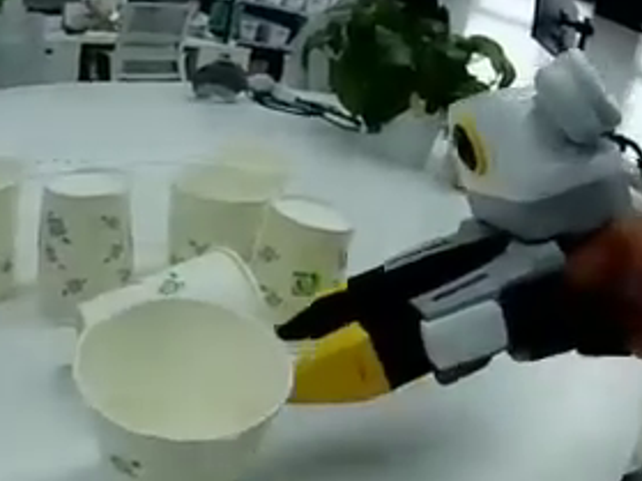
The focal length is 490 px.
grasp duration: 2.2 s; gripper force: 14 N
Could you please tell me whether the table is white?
Yes, the table is white.

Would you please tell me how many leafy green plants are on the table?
There is one leafy green plant.

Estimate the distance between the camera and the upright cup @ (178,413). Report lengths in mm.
~183 mm

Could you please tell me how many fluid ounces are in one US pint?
16 US fluid ounces

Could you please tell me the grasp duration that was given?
2.2 s

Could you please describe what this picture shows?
A robotic gripper with black and yellow fingers reaches toward a group of patterned paper cups on a white table, with a leafy green plant in the background.

